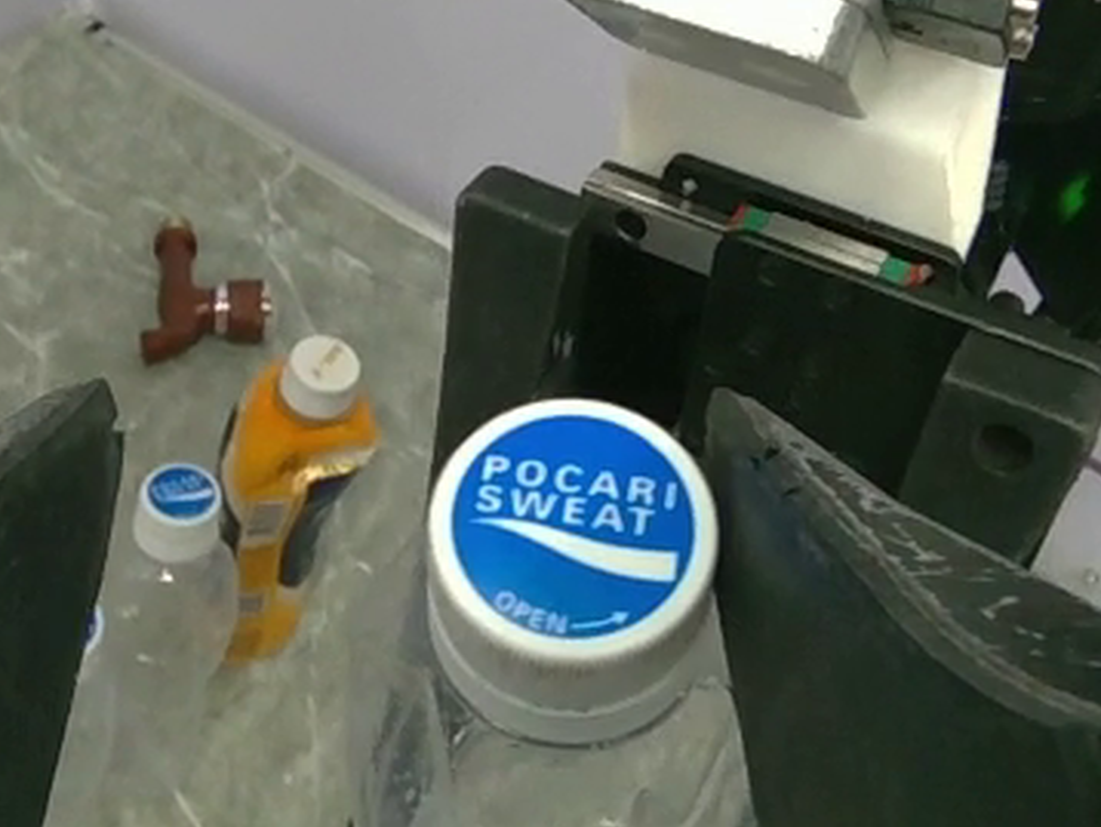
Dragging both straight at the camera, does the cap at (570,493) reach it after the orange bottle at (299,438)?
no
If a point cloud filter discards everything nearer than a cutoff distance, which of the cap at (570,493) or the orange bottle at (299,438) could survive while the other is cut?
the orange bottle
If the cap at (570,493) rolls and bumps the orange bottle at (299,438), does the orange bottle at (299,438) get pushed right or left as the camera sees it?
left
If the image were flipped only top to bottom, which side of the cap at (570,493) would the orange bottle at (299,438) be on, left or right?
left
